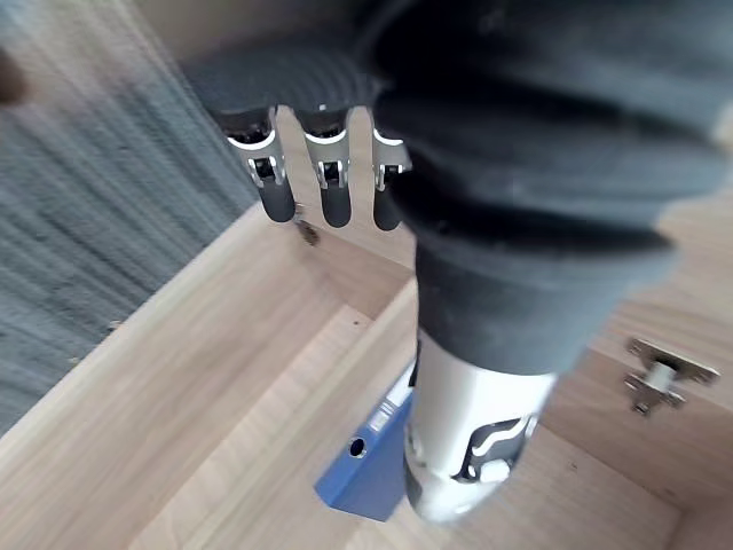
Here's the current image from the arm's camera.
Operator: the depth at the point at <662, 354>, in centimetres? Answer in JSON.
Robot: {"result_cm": 27.3}
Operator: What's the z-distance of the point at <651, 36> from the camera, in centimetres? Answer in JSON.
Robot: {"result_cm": 5.1}
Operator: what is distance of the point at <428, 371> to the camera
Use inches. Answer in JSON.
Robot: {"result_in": 3.2}
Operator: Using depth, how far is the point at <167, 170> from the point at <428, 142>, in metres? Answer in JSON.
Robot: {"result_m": 0.677}
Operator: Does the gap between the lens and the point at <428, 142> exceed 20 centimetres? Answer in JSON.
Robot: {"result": false}
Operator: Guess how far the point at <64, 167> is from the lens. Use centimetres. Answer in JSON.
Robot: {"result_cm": 51.3}
